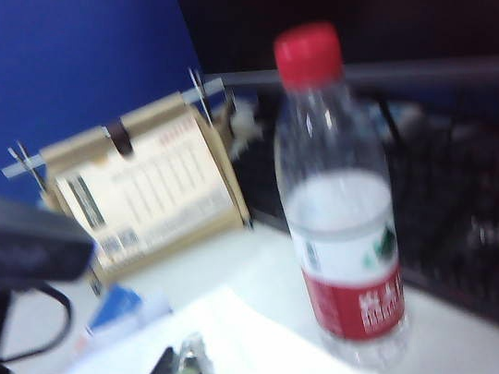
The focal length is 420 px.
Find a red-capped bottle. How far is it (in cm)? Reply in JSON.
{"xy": [333, 176], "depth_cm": 22.1}
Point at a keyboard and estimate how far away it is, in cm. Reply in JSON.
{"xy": [449, 190], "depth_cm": 34.9}
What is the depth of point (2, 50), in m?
0.570
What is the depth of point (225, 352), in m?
0.349
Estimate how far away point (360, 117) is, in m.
0.220
